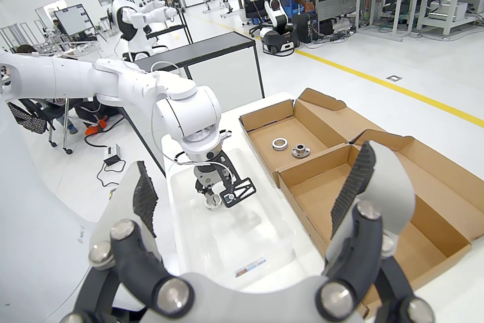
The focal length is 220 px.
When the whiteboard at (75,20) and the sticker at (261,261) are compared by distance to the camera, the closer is the sticker.
